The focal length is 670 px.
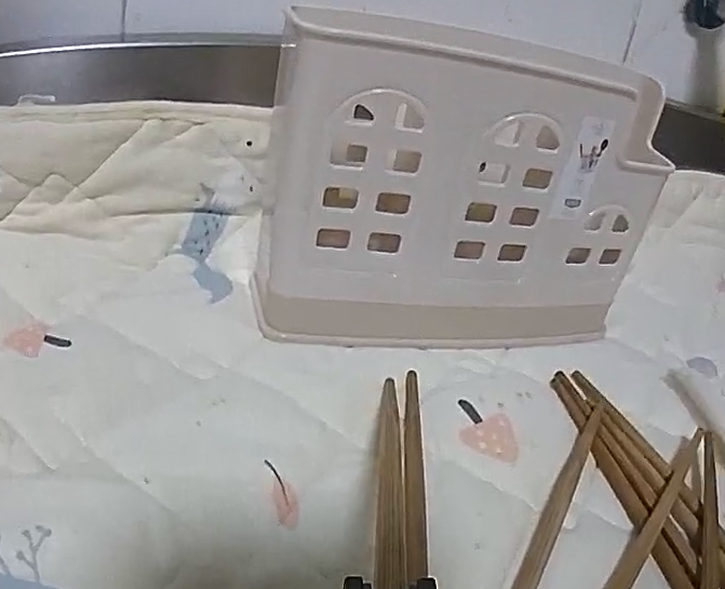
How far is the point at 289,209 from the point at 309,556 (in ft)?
0.461

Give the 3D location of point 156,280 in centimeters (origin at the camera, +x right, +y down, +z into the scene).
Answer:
(-10.4, -1.0, 32.9)

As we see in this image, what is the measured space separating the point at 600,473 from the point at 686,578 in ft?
0.205

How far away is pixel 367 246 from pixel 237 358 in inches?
2.94

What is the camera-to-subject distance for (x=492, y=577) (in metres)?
0.211

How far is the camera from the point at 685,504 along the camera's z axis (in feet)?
0.823

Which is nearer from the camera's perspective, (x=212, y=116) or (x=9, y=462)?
(x=9, y=462)

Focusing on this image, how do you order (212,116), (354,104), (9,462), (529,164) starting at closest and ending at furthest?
(9,462) → (354,104) → (529,164) → (212,116)

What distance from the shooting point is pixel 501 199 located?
28.6 centimetres

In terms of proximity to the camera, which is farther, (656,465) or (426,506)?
(656,465)

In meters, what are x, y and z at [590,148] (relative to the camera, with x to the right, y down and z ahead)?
(0.099, -0.068, 0.281)

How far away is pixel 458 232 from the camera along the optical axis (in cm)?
29.1

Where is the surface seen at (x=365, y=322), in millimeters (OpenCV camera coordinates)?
(2, 13, 308)

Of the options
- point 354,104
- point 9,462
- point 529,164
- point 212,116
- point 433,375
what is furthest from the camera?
point 212,116

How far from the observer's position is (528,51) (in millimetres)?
312

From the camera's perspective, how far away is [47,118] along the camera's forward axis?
0.298m

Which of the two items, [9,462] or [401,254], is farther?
[401,254]

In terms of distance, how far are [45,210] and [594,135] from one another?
0.885 ft

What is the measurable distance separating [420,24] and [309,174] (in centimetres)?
9.9

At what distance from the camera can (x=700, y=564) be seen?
0.221m

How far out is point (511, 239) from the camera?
0.300 metres

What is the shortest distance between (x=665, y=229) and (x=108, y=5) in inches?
15.99

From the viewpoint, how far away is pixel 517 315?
0.328 metres
